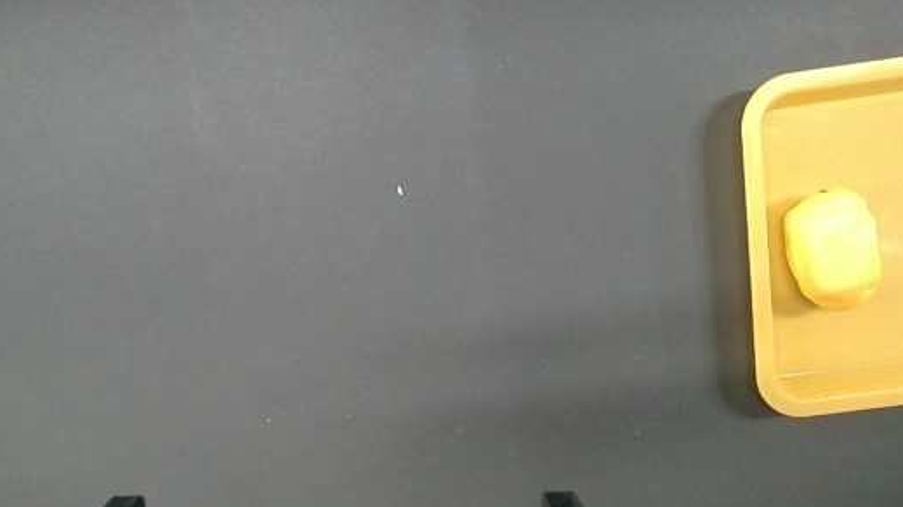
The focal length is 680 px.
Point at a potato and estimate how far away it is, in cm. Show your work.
Position in the image: (830, 245)
Edges: (821, 190), (845, 309)
Apparent span = sqrt((845 - 821)^2 + (309 - 190)^2) = 121 px
True span ≈ 9.0 cm
Distance = focal length * true span / apparent span = 680 * 9.0 / 121 = 50.6 cm
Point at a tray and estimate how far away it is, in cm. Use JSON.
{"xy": [761, 259], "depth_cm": 50.6}
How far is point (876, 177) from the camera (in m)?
0.520
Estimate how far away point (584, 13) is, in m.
0.509
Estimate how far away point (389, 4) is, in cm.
51.2
